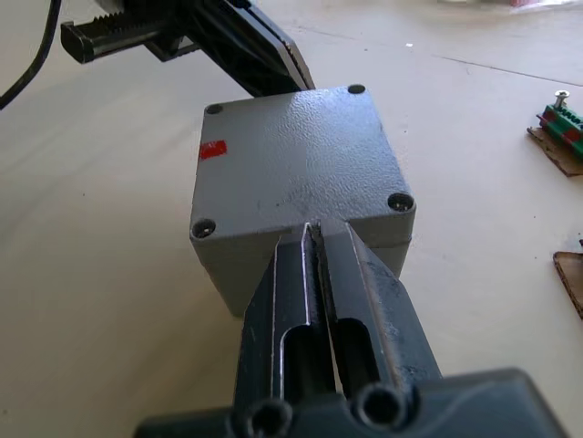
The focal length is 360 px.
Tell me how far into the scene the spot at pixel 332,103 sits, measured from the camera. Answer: 14.1 centimeters
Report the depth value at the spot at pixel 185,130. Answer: 23.6 centimeters
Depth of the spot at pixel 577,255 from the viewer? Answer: 15.0 centimeters
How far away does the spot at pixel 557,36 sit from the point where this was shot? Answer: 26.7 centimeters
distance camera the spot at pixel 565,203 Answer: 17.1 centimeters
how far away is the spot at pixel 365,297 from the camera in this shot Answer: 6.5 centimeters
